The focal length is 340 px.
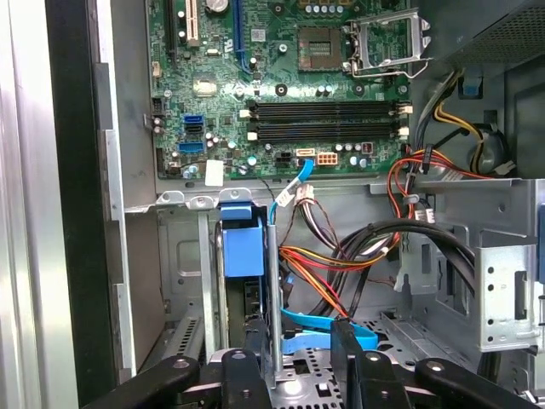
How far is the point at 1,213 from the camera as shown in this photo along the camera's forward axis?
1.075ft

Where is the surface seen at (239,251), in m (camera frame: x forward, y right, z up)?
(0.185, -0.018, -0.024)

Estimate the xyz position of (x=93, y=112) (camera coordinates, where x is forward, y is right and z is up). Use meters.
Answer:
(0.159, -0.085, 0.046)

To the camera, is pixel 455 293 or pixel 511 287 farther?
pixel 455 293

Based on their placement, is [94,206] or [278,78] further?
[278,78]

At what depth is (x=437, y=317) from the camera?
300 millimetres

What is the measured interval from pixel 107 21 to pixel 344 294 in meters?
0.301

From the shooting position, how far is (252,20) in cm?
31.8

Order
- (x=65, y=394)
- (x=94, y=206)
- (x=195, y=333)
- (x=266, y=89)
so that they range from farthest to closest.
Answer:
1. (x=65, y=394)
2. (x=266, y=89)
3. (x=195, y=333)
4. (x=94, y=206)

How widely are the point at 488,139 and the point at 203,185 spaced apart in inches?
11.73

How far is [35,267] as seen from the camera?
333 mm

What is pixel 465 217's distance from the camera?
0.839 feet

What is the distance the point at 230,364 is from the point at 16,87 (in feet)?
1.189

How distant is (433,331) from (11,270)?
413 mm

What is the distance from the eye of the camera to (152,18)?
0.310 m

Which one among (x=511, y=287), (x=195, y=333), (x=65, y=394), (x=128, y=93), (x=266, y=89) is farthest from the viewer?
(x=65, y=394)

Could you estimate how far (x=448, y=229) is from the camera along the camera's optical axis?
273mm

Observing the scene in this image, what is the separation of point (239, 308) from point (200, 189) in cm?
16.4

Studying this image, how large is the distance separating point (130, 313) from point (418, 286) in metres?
0.240

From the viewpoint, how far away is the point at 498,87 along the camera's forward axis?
1.140 ft

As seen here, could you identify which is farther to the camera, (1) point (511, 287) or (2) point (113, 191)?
(1) point (511, 287)

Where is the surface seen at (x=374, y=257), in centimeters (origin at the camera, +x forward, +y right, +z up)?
(28.9, 8.8, -4.2)

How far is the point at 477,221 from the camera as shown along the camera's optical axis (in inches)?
9.51
